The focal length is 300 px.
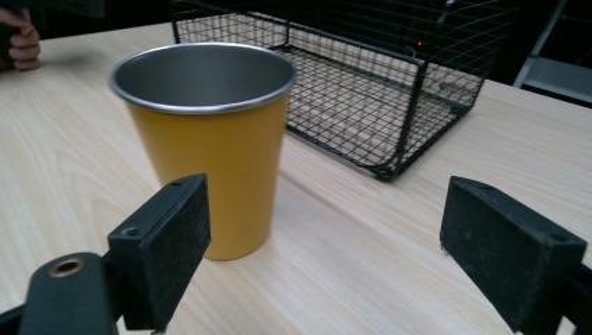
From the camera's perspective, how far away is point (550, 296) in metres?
0.062

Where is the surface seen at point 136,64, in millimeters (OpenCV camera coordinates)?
(-82, -53, 155)

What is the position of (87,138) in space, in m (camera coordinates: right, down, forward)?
(-0.198, -0.027, 0.287)

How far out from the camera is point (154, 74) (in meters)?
0.166

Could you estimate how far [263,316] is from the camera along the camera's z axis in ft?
0.544

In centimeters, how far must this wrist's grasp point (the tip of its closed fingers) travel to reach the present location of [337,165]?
16.7

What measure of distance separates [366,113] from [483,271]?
290 millimetres

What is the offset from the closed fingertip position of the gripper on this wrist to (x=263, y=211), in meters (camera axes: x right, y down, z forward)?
(-0.028, 0.019, 0.067)

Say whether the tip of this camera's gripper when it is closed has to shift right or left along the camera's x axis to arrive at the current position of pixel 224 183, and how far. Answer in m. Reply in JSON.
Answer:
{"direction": "left", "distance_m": 0.043}

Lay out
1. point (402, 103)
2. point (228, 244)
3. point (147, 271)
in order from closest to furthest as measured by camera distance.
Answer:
point (147, 271) → point (228, 244) → point (402, 103)

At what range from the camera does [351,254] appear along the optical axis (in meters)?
0.201

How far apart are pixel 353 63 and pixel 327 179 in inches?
11.69

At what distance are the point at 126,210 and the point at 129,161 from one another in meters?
0.061

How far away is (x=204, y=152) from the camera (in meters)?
0.130

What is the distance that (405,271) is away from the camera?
7.59 inches

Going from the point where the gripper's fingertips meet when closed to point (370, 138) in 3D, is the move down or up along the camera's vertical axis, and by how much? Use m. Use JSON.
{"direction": "up", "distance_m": 0.035}

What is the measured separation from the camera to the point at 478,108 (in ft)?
1.265

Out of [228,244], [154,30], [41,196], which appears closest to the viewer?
[228,244]

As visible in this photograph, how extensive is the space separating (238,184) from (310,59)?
0.392 meters

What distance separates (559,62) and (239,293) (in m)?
2.176

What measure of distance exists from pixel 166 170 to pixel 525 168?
31.8 cm

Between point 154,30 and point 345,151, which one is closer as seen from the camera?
point 345,151

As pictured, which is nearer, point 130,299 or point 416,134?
point 130,299

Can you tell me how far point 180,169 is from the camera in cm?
13.8

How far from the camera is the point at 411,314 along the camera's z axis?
0.560 ft

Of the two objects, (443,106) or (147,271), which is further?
(443,106)

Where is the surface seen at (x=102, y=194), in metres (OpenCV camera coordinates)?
(-0.148, 0.021, 0.231)
